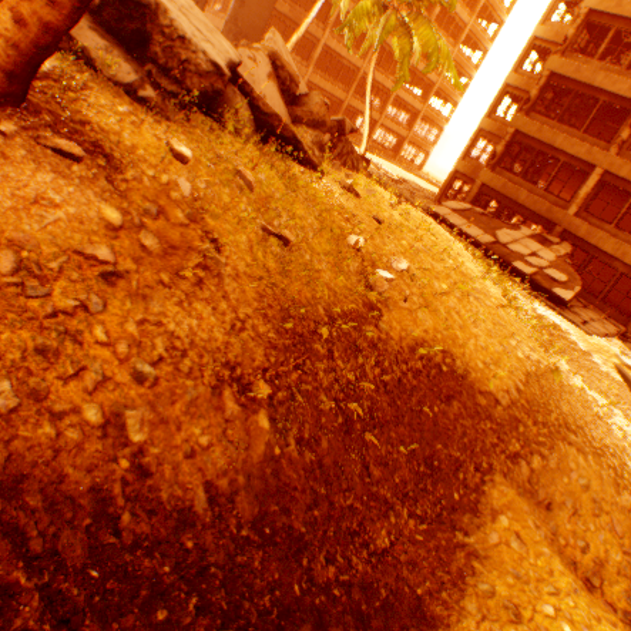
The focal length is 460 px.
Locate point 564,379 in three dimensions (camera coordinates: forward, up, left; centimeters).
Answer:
(999, -145, -574)

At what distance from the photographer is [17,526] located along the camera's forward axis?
9.68ft

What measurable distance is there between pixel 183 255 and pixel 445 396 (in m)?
4.87

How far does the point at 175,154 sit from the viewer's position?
5272 millimetres

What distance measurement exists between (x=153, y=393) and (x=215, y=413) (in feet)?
2.17

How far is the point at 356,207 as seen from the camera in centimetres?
898

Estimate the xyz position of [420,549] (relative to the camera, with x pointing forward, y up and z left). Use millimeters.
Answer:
(6043, -3022, -1409)

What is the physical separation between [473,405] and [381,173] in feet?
78.3

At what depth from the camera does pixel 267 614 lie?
4184mm

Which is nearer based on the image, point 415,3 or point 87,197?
point 87,197

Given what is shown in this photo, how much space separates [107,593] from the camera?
3.24 meters

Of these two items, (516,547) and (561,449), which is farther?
(561,449)

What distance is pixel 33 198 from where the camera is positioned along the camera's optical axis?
13.0 feet

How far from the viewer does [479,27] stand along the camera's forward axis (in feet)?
140

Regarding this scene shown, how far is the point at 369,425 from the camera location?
6318 millimetres

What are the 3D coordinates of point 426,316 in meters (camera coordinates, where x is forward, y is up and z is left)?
(8.07, -0.01, -2.04)

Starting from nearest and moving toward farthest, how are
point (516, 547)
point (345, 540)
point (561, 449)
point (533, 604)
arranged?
point (345, 540), point (533, 604), point (516, 547), point (561, 449)

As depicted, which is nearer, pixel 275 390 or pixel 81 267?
pixel 81 267

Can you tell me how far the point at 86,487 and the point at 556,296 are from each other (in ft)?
54.6

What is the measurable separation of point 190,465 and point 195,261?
204cm

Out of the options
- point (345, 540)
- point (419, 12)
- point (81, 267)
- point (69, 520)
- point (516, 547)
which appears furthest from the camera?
point (419, 12)

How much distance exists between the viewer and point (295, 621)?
14.4 ft

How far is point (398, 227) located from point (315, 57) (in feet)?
104
